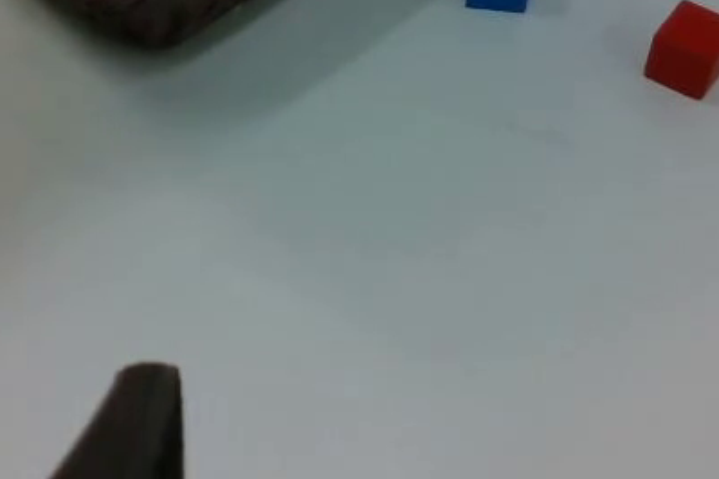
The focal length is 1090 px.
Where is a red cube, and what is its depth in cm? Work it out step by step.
Position in the image: (691, 51)
Edges: (674, 88), (707, 10)
Apparent size = √((707 − 674)² + (88 − 10)²) = 85 px
Actual size ≈ 3.8 cm
Distance = focal length × actual size ÷ apparent size = 1090 × 3.8 ÷ 85 = 48.7 cm
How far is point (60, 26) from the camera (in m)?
0.572
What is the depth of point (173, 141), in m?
0.514
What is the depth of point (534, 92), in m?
0.521
